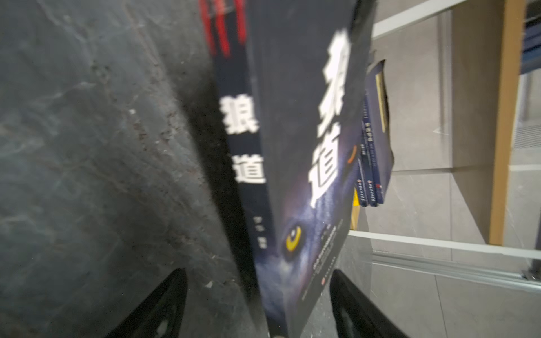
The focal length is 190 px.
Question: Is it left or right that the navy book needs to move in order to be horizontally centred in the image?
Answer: left

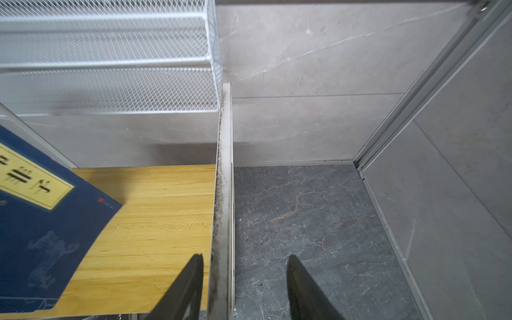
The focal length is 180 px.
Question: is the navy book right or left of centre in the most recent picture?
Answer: left

